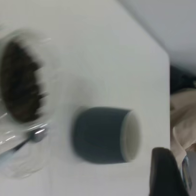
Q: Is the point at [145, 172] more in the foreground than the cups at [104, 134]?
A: no
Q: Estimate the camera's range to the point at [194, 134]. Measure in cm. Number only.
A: 106
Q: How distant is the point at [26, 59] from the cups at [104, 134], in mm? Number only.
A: 199
